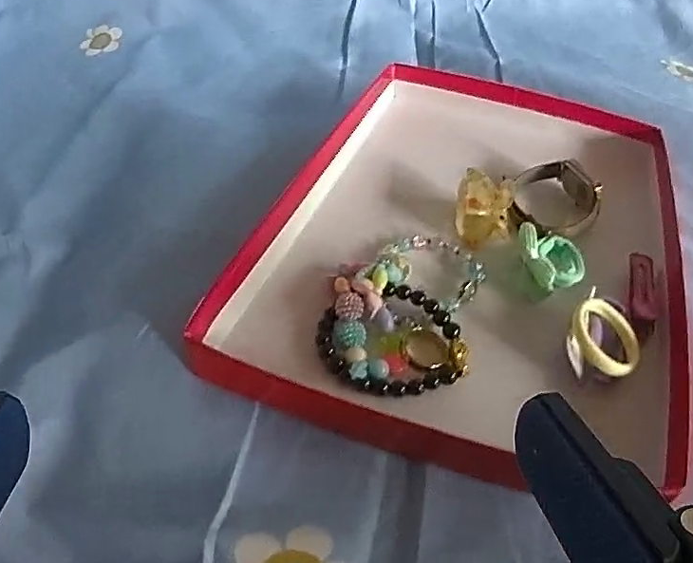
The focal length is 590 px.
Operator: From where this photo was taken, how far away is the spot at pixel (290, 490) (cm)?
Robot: 21.7 cm.
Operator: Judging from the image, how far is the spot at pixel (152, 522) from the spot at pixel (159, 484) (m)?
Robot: 0.017 m.
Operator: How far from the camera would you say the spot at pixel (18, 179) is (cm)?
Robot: 38.6 cm.
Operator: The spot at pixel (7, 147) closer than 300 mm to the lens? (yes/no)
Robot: No.
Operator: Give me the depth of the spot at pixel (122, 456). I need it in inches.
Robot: 9.1 in.
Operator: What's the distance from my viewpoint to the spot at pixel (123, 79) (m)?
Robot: 0.482 m.
